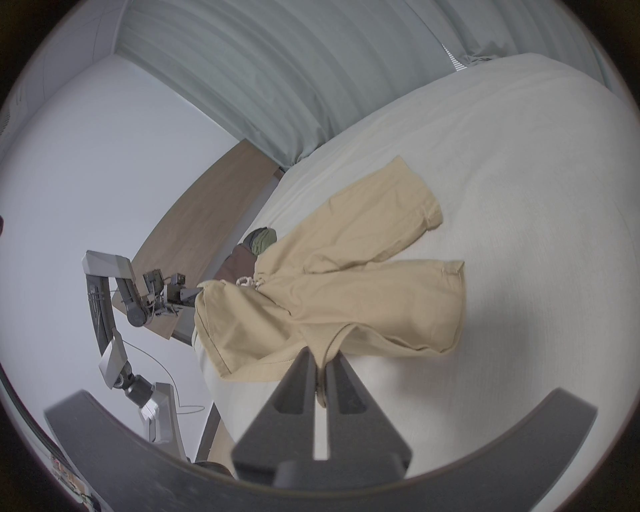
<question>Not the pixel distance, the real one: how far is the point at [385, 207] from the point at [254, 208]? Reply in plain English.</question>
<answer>Somewhere around 45.6in.</answer>
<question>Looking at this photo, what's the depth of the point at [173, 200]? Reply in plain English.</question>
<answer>Approximately 34.1in.</answer>
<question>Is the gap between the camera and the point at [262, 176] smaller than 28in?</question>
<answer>no</answer>
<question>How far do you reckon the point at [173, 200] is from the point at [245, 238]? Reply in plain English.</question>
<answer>Around 27.1in, point to point.</answer>
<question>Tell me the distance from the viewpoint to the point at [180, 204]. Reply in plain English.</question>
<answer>About 33.9in from the camera.</answer>
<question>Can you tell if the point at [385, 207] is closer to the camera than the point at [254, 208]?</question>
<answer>yes</answer>
